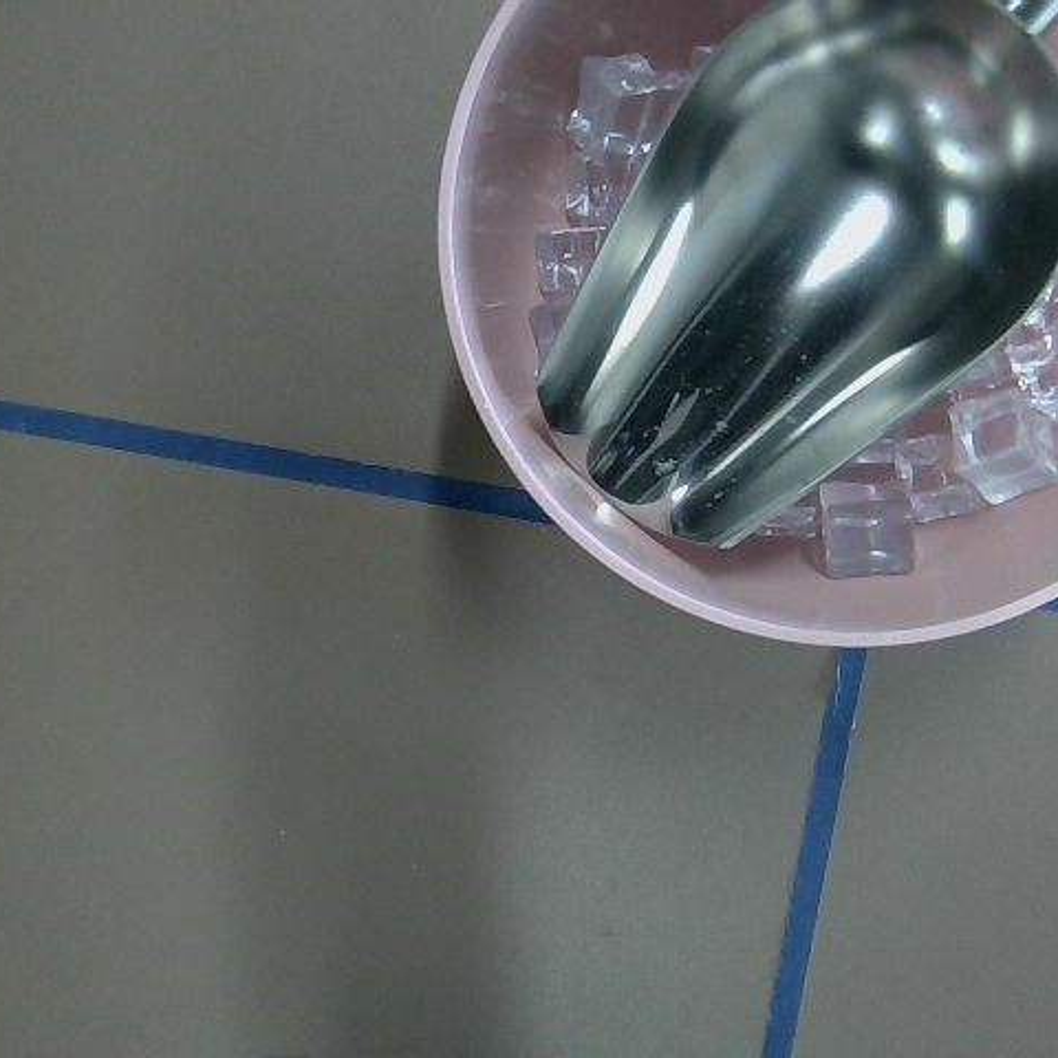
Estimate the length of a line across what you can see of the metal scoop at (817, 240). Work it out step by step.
True size ≈ 9.7 cm
Edge pixels: (659, 145), (992, 345)
Size in the image = √((992 − 659)² + (345 − 145)²) = 388 px
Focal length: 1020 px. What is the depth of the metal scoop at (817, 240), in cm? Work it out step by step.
Distance = focal length × true size ÷ size in the image = 1020 × 9.7 ÷ 388 = 25.5 cm
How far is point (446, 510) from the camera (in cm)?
34.5
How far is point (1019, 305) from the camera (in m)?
0.248
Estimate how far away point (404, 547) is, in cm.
34.7
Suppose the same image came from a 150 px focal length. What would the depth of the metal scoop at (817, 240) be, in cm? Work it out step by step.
Distance = focal length × true size ÷ size in the image = 150 × 9.7 ÷ 388 = 3.8 cm
